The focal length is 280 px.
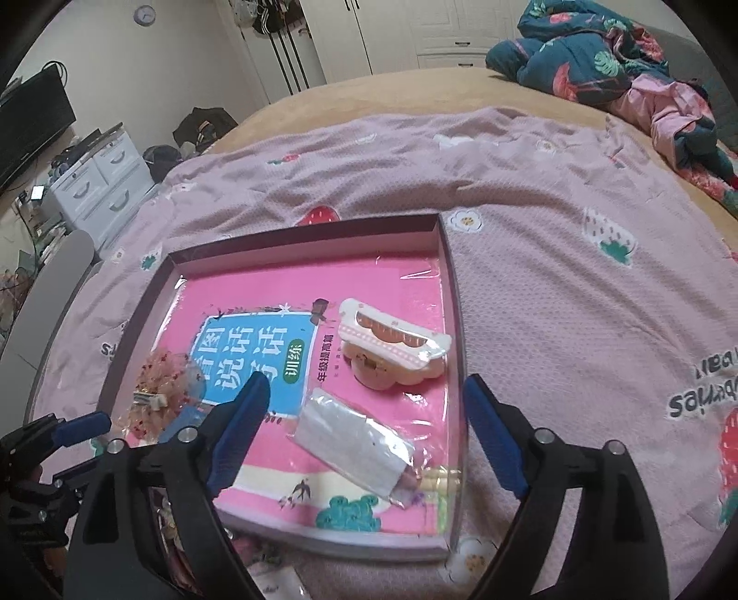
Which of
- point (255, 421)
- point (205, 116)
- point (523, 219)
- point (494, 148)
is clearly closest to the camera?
point (255, 421)

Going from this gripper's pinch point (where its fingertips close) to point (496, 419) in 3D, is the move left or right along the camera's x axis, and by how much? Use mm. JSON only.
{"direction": "right", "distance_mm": 42}

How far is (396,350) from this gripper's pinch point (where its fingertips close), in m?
0.04

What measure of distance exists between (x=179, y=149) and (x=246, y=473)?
82.35 inches

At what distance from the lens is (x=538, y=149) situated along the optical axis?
0.32 meters

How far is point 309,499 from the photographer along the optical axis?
14.0 cm

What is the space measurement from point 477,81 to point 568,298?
104.7cm

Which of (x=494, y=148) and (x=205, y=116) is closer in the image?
(x=494, y=148)

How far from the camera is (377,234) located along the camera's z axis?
0.24 m

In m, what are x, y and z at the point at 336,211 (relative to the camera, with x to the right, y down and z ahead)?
(-0.032, -0.100, 0.296)

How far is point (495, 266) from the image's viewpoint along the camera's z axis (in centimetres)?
21.3

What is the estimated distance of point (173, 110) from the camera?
1.44 m

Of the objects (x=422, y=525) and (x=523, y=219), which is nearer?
(x=422, y=525)

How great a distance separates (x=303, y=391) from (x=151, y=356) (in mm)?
158

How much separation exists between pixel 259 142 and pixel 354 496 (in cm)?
63.5

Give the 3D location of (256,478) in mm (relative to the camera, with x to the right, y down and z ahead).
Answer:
(-73, 116, 152)

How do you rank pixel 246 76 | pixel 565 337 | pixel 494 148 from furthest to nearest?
1. pixel 246 76
2. pixel 494 148
3. pixel 565 337

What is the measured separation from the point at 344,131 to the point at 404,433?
0.48 m

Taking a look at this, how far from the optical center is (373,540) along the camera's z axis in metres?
0.12

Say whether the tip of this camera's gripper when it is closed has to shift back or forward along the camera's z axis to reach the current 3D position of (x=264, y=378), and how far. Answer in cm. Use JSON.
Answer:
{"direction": "back", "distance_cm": 2.0}

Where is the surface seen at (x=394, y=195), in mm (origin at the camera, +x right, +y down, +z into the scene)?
(29, -110, 273)

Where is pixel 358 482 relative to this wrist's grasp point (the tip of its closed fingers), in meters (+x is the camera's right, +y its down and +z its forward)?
(-0.006, 0.067, 0.011)

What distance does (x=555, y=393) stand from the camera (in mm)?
143

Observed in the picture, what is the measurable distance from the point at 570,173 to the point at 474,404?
1.147ft

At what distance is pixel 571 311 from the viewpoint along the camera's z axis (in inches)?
6.64

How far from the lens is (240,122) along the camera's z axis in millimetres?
2259

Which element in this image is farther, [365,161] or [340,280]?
[365,161]
